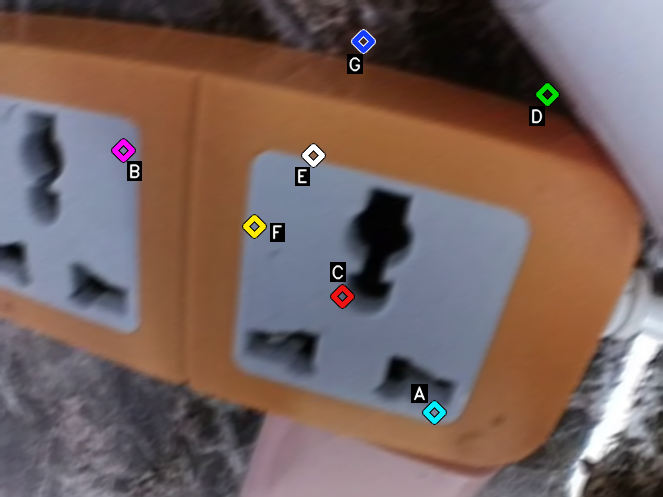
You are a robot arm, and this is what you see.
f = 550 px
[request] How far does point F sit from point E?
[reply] Close to 1.2 cm.
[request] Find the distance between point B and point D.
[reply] Somewhere around 6.4 cm.
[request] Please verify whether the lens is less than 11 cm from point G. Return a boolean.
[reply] true
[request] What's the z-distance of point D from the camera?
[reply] Roughly 8.2 cm.
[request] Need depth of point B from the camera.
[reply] 6.9 cm from the camera.
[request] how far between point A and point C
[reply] That's roughly 2.2 cm.
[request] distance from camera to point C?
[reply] It's 7.0 cm away.
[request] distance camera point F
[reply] Point F sits about 6.9 cm away.
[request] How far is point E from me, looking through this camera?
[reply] Estimated at 6.3 cm.
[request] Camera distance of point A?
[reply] The camera is 7.5 cm from point A.
